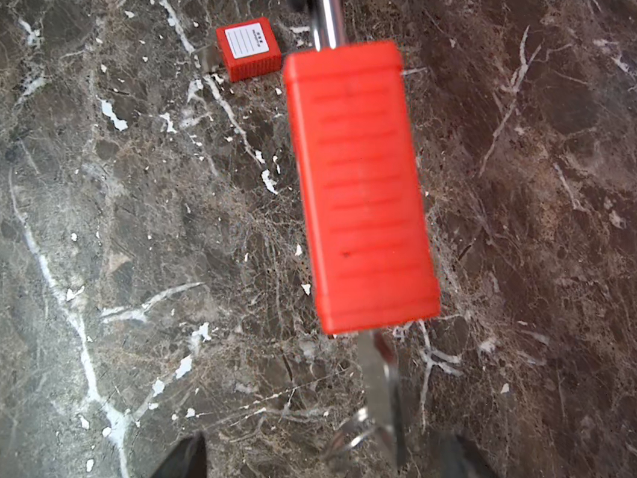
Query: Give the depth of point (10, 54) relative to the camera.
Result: Estimated at 32.9 centimeters.
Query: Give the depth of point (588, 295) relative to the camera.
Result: Estimated at 33.6 centimeters.
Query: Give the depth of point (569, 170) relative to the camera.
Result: Estimated at 36.4 centimeters.
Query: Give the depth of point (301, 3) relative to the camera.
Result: Estimated at 9.5 centimeters.
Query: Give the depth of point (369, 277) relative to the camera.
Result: Estimated at 6.7 centimeters.
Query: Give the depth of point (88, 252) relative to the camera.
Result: Estimated at 29.8 centimeters.
